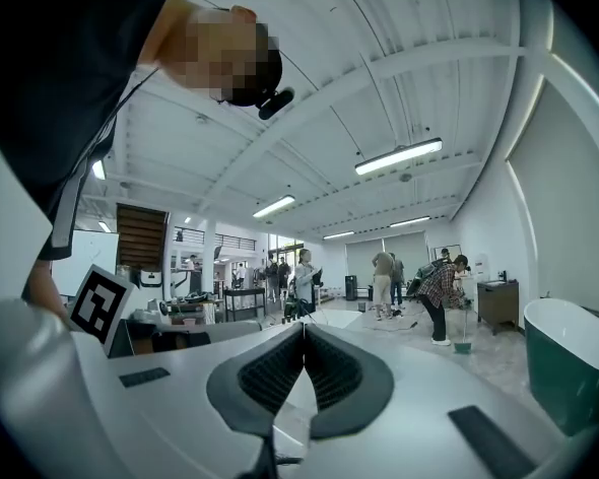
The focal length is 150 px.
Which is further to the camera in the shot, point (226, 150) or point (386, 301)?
point (386, 301)

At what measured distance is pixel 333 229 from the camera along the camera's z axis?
209.21 inches

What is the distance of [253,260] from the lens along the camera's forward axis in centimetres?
512.9

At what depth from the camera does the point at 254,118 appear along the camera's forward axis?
5.044ft

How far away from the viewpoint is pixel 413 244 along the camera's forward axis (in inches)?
180.21

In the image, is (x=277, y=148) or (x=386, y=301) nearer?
(x=277, y=148)

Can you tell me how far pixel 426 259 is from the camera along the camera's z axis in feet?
14.07

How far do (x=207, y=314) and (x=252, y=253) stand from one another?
247.4 centimetres

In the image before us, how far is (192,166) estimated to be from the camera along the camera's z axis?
2178 millimetres

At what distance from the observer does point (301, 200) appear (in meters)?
3.63

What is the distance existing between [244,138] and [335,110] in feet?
3.95

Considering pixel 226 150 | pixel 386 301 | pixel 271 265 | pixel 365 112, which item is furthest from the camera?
pixel 271 265

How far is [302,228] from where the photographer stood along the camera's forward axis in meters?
5.24

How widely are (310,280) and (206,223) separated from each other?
3012 mm

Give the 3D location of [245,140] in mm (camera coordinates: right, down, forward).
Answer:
(-737, -1353, 1850)

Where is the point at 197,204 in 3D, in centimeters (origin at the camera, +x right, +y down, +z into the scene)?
(-250.1, -88.3, 336.3)

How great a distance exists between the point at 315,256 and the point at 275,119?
5.05 m

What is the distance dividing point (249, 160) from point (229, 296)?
3351 millimetres

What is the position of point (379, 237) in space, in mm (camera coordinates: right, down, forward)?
(2830, -74, 5098)

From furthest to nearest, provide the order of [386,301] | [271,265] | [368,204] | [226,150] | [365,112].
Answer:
[271,265] → [368,204] → [386,301] → [226,150] → [365,112]

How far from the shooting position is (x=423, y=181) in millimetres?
2622

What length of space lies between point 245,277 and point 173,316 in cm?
243.1

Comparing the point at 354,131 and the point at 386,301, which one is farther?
the point at 386,301
